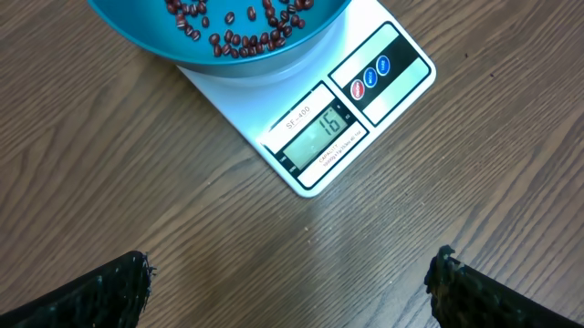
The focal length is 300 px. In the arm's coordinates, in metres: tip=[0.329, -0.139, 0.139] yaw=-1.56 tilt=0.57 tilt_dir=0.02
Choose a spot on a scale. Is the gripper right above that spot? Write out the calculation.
Scale: pixel (311, 110)
Spot straight below the gripper: (292, 227)
Offset right in the picture ≈ 0.014 m
Offset up in the picture ≈ 0.091 m
Picture right, in the arm's axes = (cos(yaw), sin(yaw)) = (cos(-1.56), sin(-1.56)) = (0.011, -1.000)
Picture up, in the arm's axes = (-sin(yaw), cos(yaw)) = (1.000, 0.011)
Move = offset right · picture right + offset up · picture up = 0.014 · (0.011, -1.000) + 0.091 · (1.000, 0.011) = (0.091, -0.013) m
New position = tip + move = (0.329, -0.139) + (0.091, -0.013) = (0.420, -0.152) m
Length of the move = √(0.091² + (-0.013)²) = 0.092 m
Lined up (within 0.02 m)? 0.092 ≥ 0.02, so no
